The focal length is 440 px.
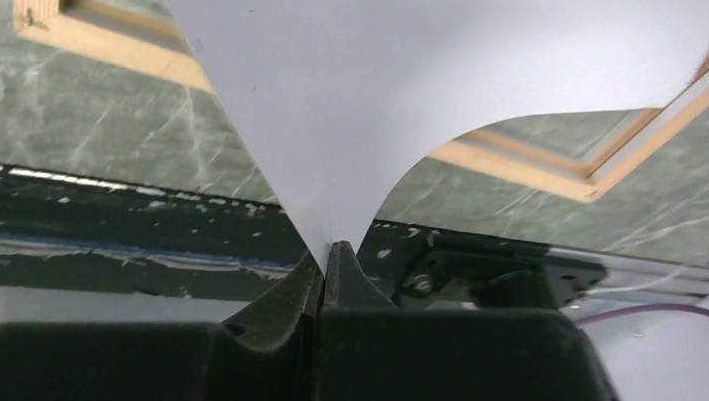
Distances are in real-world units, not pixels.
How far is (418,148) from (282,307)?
0.163 metres

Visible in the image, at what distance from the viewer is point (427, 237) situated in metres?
0.340

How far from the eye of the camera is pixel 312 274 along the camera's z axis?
0.106 metres

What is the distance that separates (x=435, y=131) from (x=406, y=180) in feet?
0.187

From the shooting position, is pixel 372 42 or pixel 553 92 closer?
pixel 372 42

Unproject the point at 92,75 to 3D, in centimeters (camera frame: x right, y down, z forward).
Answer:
(-12.5, -5.9, 20.3)

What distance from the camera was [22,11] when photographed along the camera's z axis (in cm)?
15.9

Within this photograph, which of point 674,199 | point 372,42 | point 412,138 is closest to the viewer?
point 372,42

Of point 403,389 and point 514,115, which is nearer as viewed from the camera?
point 403,389

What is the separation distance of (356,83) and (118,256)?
0.676 ft

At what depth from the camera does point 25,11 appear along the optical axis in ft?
0.524

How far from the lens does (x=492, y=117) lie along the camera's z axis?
9.82 inches

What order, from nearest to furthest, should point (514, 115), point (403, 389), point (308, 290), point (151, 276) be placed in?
point (403, 389) → point (308, 290) → point (514, 115) → point (151, 276)

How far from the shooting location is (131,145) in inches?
9.28

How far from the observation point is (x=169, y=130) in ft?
0.764

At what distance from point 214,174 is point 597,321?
47.2cm

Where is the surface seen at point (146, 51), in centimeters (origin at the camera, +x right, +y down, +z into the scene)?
(-8.7, -6.2, 17.8)

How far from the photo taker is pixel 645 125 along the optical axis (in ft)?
0.878

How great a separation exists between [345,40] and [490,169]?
0.119 meters

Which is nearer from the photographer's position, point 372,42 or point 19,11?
point 19,11

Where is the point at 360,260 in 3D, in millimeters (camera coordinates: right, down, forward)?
(5, 48, 348)

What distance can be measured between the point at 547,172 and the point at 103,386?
0.928 feet

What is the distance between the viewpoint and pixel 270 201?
286 millimetres
